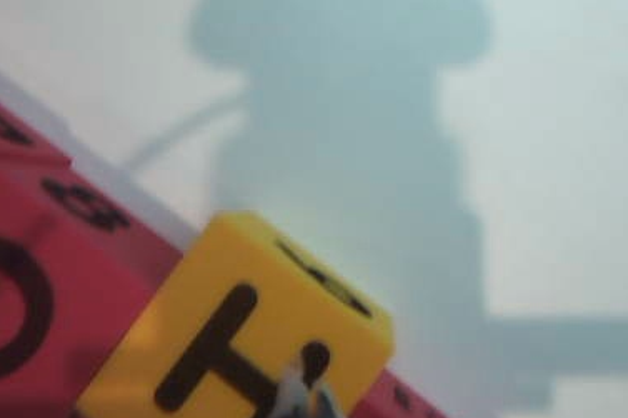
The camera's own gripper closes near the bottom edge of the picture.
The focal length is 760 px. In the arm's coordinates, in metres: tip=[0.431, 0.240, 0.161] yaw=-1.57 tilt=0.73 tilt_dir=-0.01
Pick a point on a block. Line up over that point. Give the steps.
Block: pixel (182, 392)
Where the gripper would land: (338, 344)
Offset right in the image: about -0.033 m
Offset up in the image: about -0.010 m
Image right, in the arm's axes = (cos(yaw), sin(yaw)) = (cos(-1.57), sin(-1.57)) = (0.001, -1.000)
Image up, in the arm's axes = (-sin(yaw), cos(yaw)) = (1.000, 0.001)
Move = offset right * image right + offset up * image up = -0.033 * (0.001, -1.000) + (-0.010) * (1.000, 0.001) = (-0.010, 0.033) m
Goal = tip + move = (0.431, 0.240) + (-0.010, 0.033) = (0.421, 0.273) m
Distance to move = sqrt((-0.010)^2 + 0.033^2) = 0.034 m
Already lined up (within 0.02 m)? 0.034 >= 0.02, so no
